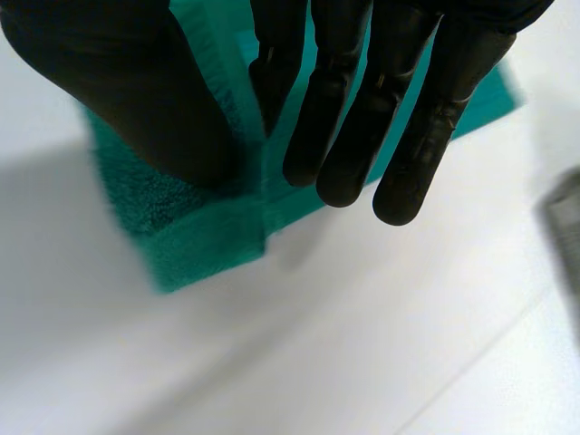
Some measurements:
1. Could you estimate how far point x=23, y=381 is from the camera?
Options: 9.7 cm | 15.4 cm
15.4 cm
2. How far is point x=430, y=370 away from point x=86, y=135?
Options: 24.4 cm | 2.5 cm | 11.4 cm | 5.3 cm
24.4 cm
3. Point x=86, y=135 — depth?
Options: 32.1 cm | 58.0 cm | 17.8 cm | 9.9 cm
17.8 cm
4. I want to know how far point x=386, y=382 is from the camera.
Options: 42.5 cm | 10.8 cm | 21.4 cm
21.4 cm
5. So how much further back is point x=459, y=188 than point x=319, y=354, then?
Options: 19.4 cm | 6.0 cm | 13.1 cm | 8.9 cm
6.0 cm
6. Compare the depth of point x=430, y=370 and point x=253, y=349; which is closer to the camera?
Options: point x=430, y=370 | point x=253, y=349
point x=253, y=349
